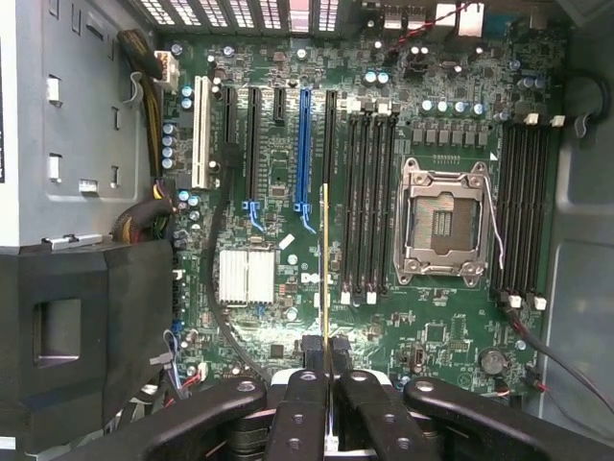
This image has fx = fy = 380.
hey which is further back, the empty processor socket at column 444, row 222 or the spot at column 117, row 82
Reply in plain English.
That would be the empty processor socket at column 444, row 222.

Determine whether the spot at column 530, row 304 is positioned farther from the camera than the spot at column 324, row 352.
Yes

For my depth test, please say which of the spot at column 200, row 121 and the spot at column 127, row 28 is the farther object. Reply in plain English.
My answer is the spot at column 200, row 121.

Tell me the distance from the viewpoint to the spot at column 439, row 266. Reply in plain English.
It's about 30.8 centimeters away.

